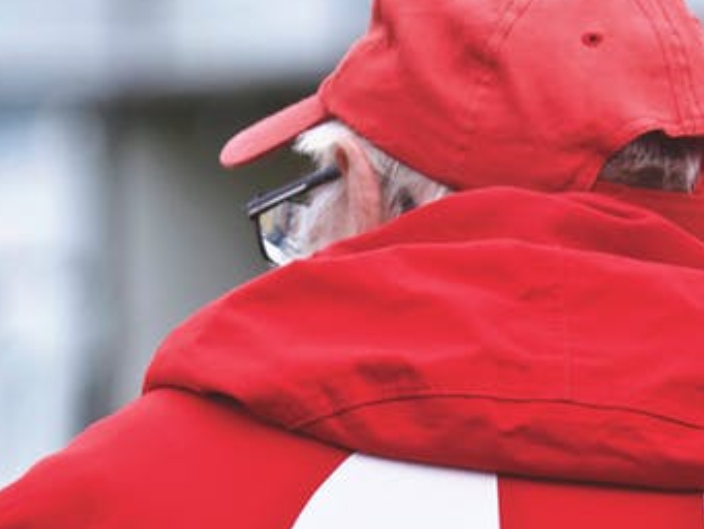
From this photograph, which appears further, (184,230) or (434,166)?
(184,230)

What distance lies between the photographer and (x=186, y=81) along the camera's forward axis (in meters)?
10.8

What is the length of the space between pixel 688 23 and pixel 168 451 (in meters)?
0.40

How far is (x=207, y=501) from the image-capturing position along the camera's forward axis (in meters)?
1.77

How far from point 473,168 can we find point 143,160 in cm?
901

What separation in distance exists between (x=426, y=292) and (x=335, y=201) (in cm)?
21

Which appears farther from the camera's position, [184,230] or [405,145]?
[184,230]

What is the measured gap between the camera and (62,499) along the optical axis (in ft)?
5.91

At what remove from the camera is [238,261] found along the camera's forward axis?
10565mm

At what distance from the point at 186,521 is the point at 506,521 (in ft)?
0.58

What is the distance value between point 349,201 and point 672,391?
29cm

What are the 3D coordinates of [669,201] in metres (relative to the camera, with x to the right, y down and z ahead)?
(0.19, -0.04, 1.88)

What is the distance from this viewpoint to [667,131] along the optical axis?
6.06 feet

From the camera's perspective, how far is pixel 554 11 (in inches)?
73.3

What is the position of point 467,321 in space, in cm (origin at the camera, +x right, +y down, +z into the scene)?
(6, 3, 174)

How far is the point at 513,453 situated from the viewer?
1.74m

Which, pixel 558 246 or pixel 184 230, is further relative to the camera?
pixel 184 230

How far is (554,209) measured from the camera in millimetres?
1797

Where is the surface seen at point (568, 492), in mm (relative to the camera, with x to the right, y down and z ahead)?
(118, 124, 1754)

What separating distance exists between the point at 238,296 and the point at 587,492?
229mm

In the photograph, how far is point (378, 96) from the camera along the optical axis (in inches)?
75.0
